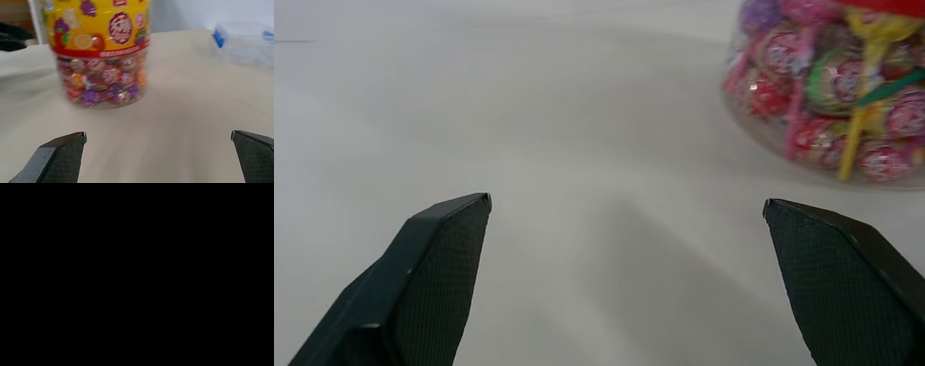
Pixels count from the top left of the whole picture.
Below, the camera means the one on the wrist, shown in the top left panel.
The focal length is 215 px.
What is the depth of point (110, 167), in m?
0.209
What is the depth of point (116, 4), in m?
0.238
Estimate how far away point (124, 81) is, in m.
0.290
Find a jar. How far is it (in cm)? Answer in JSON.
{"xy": [100, 50], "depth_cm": 25.9}
